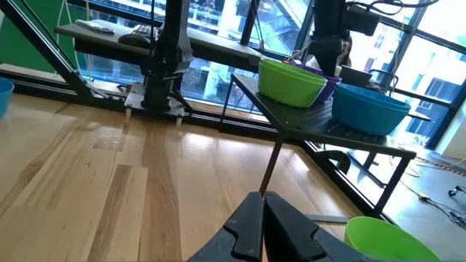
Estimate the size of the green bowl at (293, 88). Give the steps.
True size ≈ 10.0 cm
Edge pixels: (259, 79), (318, 95)
Apparent size = √((318 − 259)² + (95 − 79)²) = 61 px
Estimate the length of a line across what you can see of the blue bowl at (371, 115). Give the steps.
True size ≈ 5.2 cm
Edge pixels: (363, 131), (373, 98)
Apparent size = √((373 − 363)² + (131 − 98)²) = 34 px
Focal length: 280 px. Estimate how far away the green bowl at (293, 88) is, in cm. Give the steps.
Distance from the camera = focal length × true size ÷ apparent size = 280 × 10.0 ÷ 61 = 45.9 cm
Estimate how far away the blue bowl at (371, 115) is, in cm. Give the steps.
Distance from the camera = focal length × true size ÷ apparent size = 280 × 5.2 ÷ 34 = 42.8 cm
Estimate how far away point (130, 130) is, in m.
0.538
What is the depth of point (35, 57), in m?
2.559
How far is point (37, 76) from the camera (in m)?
0.596
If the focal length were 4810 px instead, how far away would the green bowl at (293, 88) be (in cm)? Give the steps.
Distance from the camera = focal length × true size ÷ apparent size = 4810 × 10.0 ÷ 61 = 788.5 cm
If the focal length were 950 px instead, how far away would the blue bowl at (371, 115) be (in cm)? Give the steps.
Distance from the camera = focal length × true size ÷ apparent size = 950 × 5.2 ÷ 34 = 145.3 cm
